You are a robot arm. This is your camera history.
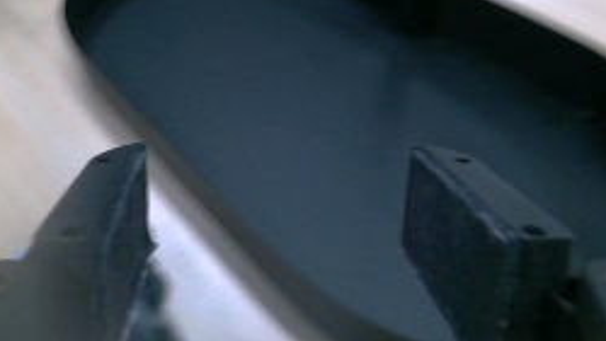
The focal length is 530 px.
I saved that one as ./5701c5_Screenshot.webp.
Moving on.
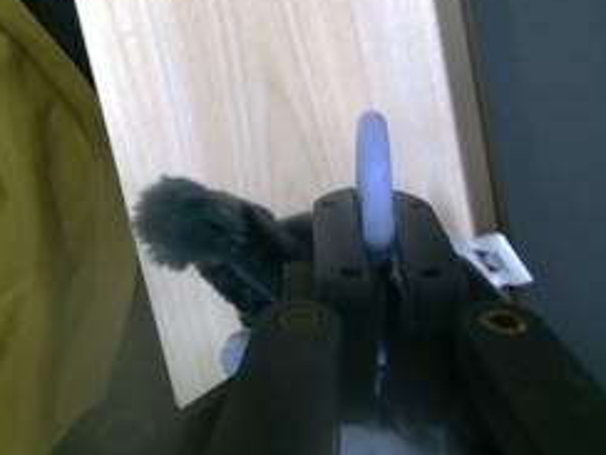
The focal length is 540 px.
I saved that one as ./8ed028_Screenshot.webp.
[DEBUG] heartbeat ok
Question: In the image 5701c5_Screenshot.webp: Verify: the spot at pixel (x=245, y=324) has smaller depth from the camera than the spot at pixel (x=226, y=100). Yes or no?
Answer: yes

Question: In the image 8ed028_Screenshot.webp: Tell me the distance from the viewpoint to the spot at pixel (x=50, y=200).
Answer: 27.9 cm or so.

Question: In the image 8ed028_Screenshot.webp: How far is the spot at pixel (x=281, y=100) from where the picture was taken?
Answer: 21.0 cm or so.

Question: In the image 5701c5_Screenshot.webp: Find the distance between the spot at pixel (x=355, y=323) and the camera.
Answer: 15.7 cm, roughly.

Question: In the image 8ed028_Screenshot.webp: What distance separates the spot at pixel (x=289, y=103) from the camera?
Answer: Roughly 20.9 cm.

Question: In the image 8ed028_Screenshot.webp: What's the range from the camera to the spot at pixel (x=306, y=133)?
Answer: Around 21.1 cm.

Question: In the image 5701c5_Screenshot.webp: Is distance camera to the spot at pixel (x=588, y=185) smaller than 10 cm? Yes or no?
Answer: no

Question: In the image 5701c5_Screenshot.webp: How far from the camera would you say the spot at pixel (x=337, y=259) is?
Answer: I'd estimate 19.4 cm.

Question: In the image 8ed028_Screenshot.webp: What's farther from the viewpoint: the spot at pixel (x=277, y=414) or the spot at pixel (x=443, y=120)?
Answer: That would be the spot at pixel (x=443, y=120).

